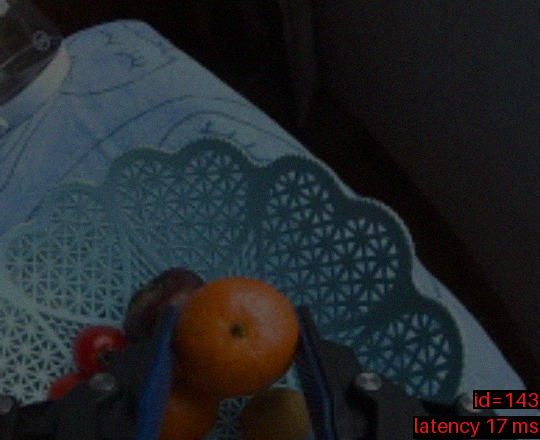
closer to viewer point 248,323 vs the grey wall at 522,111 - point 248,323
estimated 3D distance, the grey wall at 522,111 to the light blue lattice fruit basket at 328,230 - 53.8 centimeters
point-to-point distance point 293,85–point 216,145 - 100.4 centimeters
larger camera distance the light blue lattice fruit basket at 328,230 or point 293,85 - point 293,85
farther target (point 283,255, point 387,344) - point 283,255
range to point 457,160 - 68.8 centimeters
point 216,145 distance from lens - 14.8 centimeters
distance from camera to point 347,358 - 8.8 centimeters
